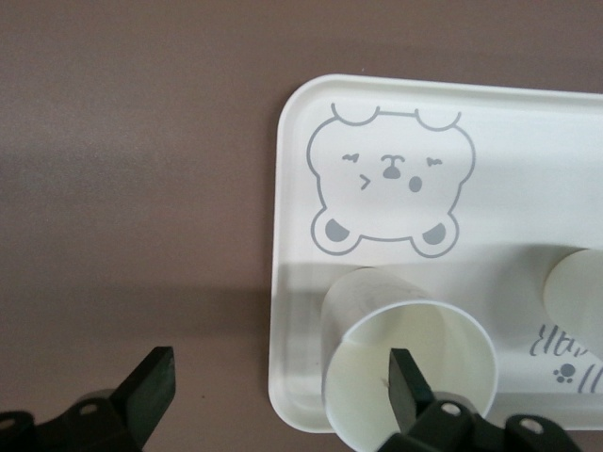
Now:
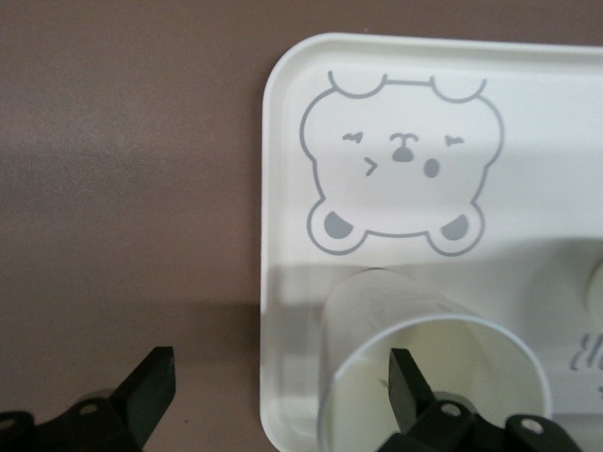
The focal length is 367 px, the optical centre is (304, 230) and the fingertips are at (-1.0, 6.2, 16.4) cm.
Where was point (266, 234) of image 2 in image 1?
[277, 237]
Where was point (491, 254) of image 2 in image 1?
[464, 256]
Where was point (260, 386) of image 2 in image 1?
[269, 366]
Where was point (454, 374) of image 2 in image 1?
[429, 354]
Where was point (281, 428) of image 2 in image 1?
[286, 404]
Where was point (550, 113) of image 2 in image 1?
[513, 141]
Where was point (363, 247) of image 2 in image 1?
[357, 249]
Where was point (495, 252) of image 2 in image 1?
[467, 255]
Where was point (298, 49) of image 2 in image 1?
[308, 86]
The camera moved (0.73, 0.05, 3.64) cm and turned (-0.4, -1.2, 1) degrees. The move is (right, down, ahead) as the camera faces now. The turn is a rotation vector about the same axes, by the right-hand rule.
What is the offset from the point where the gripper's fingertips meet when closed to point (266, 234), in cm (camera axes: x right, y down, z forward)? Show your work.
Same point in image 1: (277, 237)
Lens distortion: small
Corrected for the turn = (277, 237) rotated by (0.4, 1.2, -1) degrees = (285, 235)
Shift in x = 285 - 266 = 19 px
Pixels from centre = 285 - 304 = -19 px
Depth = (focal length * move right - pixels from centre * move ahead) / shift = (367 * 0.73 - (-19) * 3.64) / 19 = (267.91 - (-69.16)) / 19 = 337.07 / 19 = 17.7 cm
Right of the camera = (x - centre x) * depth / focal length = (266 - 304) * 17.7 / 367 = -1.8 cm
Down from the camera = (y - centre y) * depth / focal length = (234 - 230) * 17.7 / 367 = 0.2 cm
Offset = (right, down, depth) - fingertips = (-1.8, 0.2, 17.7) - (-1.0, 6.2, 16.4) = (-0.8, -6.0, 1.3) cm
If I closed now, would that point be between the fingertips? no
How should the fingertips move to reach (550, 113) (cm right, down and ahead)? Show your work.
Same point in image 1: (513, 141)
Lens distortion: small
Corrected for the turn = (513, 141) rotated by (0.4, 1.2, -1) degrees = (522, 133)
Shift in x = 522 - 550 = -28 px
Pixels from centre = 522 - 304 = 218 px
Depth = (focal length * move right - pixels from centre * move ahead) / shift = (367 * 0.73 - 218 * 3.64) / (-28) = (267.91 - 793.52) / (-28) = -525.61 / (-28) = 18.8 cm
Right of the camera ≈ 12.8 cm
Down from the camera ≈ -6.1 cm
Offset = (right, down, depth) - fingertips = (12.8, -6.1, 18.8) - (-1.0, 6.2, 16.4) = (13.8, -12.3, 2.4) cm
If I closed now, would that point be between the fingertips? no
